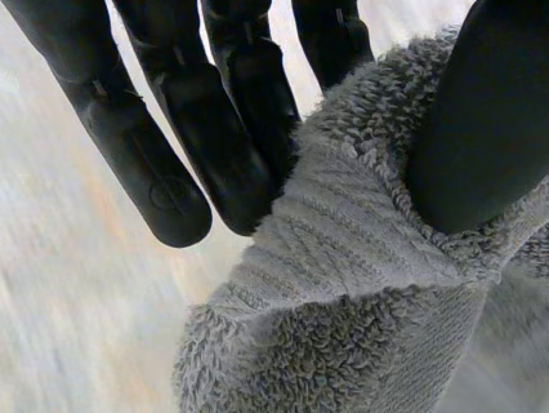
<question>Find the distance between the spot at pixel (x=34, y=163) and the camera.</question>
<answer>Approx. 53.2 centimeters.</answer>
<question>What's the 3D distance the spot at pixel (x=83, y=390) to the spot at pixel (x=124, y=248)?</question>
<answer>Approx. 13.8 centimeters.</answer>
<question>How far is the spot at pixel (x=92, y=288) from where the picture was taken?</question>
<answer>Approx. 49.7 centimeters.</answer>
